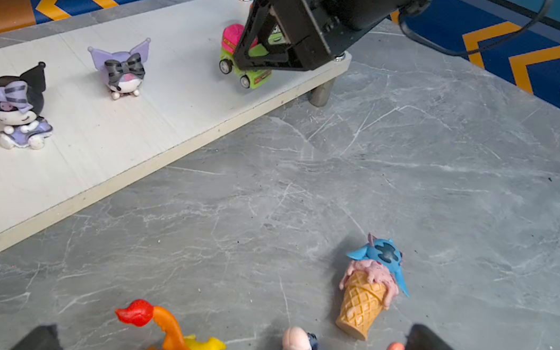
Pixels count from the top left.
- how far between the cone at (370, 287) and the floor at (452, 160)
Answer in a sentence.
- It's about 23.5 centimetres.
- Of point (388, 182) and the cone at (370, 287), which has the smaller depth? Answer in a sentence.
- The cone at (370, 287) is closer.
- Which has the lower depth value, point (363, 349) or the floor at (452, 160)? Answer in a sentence.
- Pretty sure it's point (363, 349).
- How far back from the lens is the eared heads at (11, 99)? Tell me briefly.
- Maybe 21.0 centimetres.
- what is distance of point (197, 210) to the camera
Tell me briefly.
- 32.3 centimetres, roughly.
- How far does point (95, 338) lie from the point of view of this shot? Answer in a sentence.
- The depth is 24.1 centimetres.
- Find which of point (361, 116) and point (224, 51) lies farther from the camera. Tell me briefly.
- point (361, 116)
